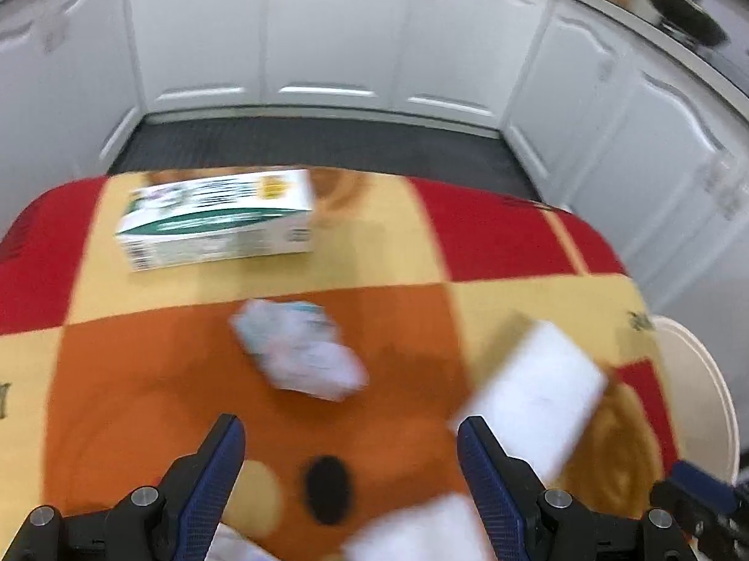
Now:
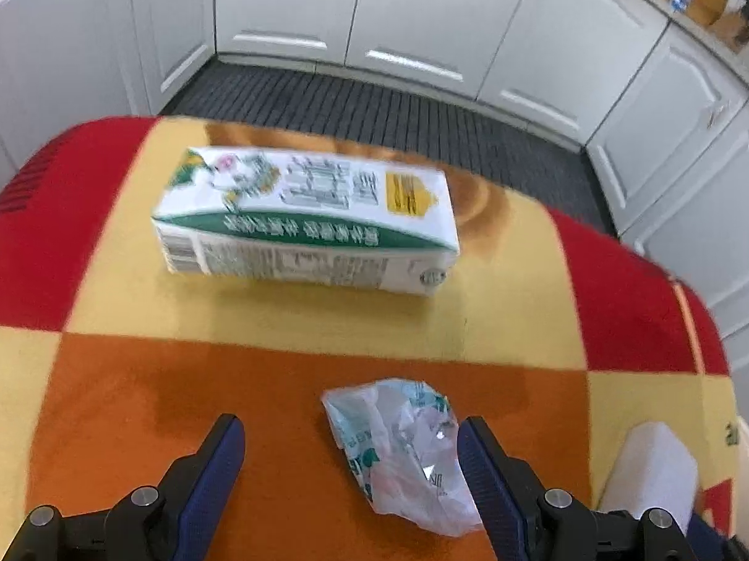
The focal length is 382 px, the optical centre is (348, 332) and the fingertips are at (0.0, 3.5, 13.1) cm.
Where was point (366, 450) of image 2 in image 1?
[266, 348]
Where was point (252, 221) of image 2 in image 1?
[176, 223]
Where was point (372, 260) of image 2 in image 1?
[256, 231]
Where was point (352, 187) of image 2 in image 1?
[235, 190]
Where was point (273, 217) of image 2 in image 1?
[188, 218]
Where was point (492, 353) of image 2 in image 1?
[360, 280]
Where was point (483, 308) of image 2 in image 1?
[350, 252]
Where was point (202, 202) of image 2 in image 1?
[145, 219]
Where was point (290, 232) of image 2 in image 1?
[200, 225]
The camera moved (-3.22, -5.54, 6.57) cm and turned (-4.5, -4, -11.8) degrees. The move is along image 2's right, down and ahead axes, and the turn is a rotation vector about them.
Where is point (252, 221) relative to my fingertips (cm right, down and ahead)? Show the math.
Same point in image 1: (176, 223)
Lens distortion: too large to triangulate
Depth by eye ≈ 12.6 cm
Right of the camera ≈ -3.3 cm
Down from the camera ≈ -3.9 cm
From the fingertips = (right, down, depth) − fingertips = (-3.3, -3.9, 12.6) − (0.0, 3.5, 13.1) = (-3.3, -7.4, -0.5) cm
Between the fingers? no
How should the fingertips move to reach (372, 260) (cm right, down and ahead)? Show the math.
Same point in image 1: (256, 231)
Lens distortion: too large to triangulate
Depth by eye ≈ 13.8 cm
Right of the camera = (x − centre x) × depth / focal length = (372 − 348) × 13.8 / 382 = 0.9 cm
Down from the camera = (y − centre y) × depth / focal length = (260 − 332) × 13.8 / 382 = -2.6 cm
From the fingertips = (right, down, depth) − fingertips = (0.9, -2.6, 13.8) − (0.0, 3.5, 13.1) = (0.9, -6.1, 0.7) cm
Between the fingers? no
